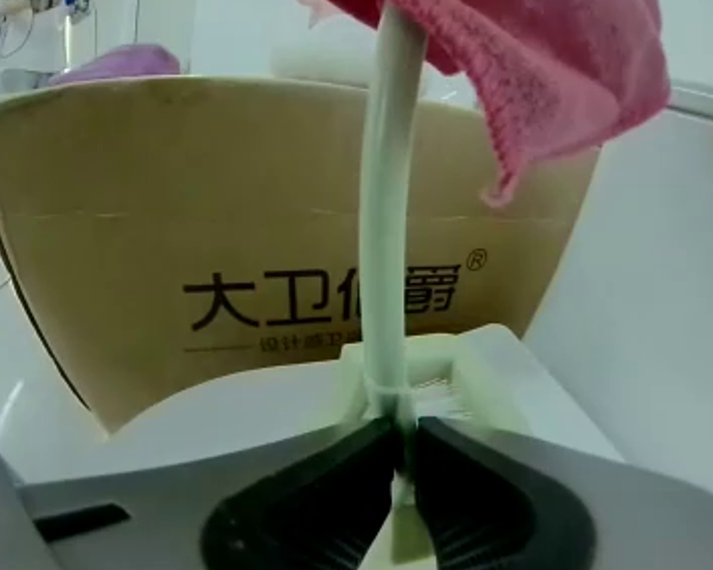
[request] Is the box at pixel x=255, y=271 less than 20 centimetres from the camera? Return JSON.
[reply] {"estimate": false}
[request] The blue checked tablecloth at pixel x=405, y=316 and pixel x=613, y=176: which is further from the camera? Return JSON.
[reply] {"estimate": null}
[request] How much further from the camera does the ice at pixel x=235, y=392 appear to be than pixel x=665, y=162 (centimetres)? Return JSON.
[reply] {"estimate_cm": null}
